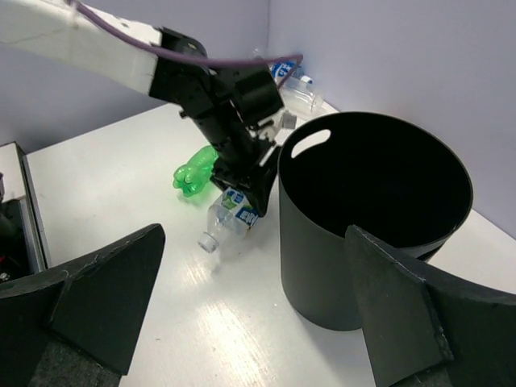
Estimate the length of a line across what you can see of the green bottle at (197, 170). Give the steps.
Physical span ≈ 5.4 cm
Endpoints: (188, 161), (208, 181)
Apparent span = √((208 - 188)² + (181 - 161)²) = 28 px
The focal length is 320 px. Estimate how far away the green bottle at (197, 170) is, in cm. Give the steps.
Depth = focal length × physical span / apparent span = 320 × 5.4 / 28 = 61.7 cm
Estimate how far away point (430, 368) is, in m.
0.072
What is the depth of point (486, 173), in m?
0.552
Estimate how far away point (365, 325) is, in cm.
12.0
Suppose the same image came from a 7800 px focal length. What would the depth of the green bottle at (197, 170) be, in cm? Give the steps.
Depth = focal length × physical span / apparent span = 7800 × 5.4 / 28 = 1504.3 cm
